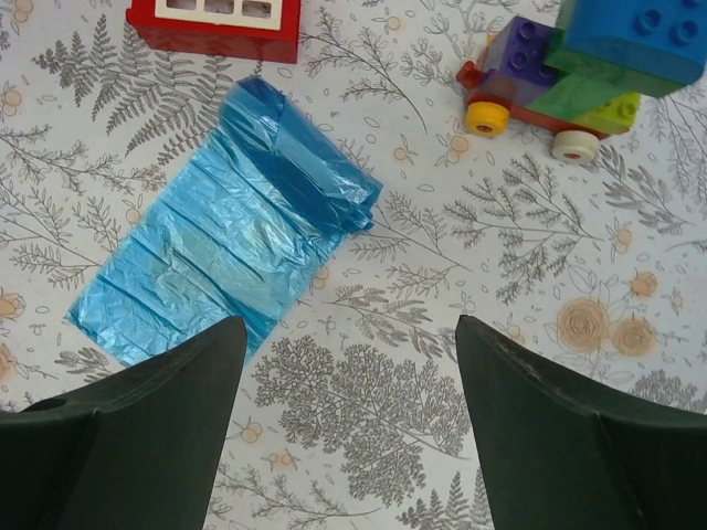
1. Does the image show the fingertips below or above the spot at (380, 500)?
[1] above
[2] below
[1]
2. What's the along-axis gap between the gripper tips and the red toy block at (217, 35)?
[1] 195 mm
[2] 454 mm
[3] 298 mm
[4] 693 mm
[1]
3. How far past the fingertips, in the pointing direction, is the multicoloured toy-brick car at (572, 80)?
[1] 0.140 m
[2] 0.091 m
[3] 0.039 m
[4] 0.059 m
[1]
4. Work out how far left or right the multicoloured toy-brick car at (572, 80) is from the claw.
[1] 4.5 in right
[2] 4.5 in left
[1]
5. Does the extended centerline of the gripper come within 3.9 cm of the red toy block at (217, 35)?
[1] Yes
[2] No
[2]
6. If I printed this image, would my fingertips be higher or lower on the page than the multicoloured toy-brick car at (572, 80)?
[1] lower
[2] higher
[1]
